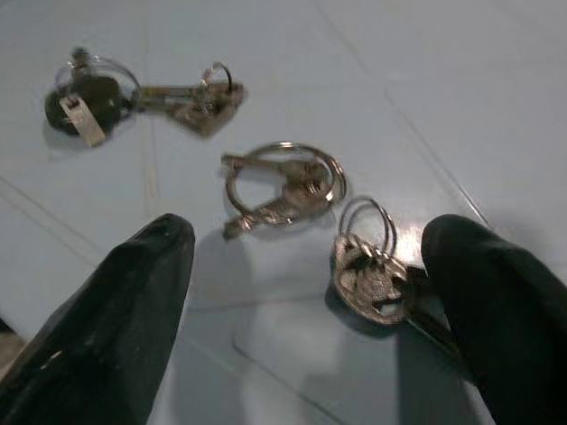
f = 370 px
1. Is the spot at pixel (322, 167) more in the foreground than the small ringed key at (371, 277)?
no
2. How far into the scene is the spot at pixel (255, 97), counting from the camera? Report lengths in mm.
about 163 millimeters
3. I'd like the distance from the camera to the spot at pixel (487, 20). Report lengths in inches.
about 8.0 inches
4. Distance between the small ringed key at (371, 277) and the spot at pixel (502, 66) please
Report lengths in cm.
about 13.8 centimeters
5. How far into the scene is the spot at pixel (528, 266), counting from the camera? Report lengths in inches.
about 2.7 inches
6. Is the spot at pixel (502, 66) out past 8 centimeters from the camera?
yes
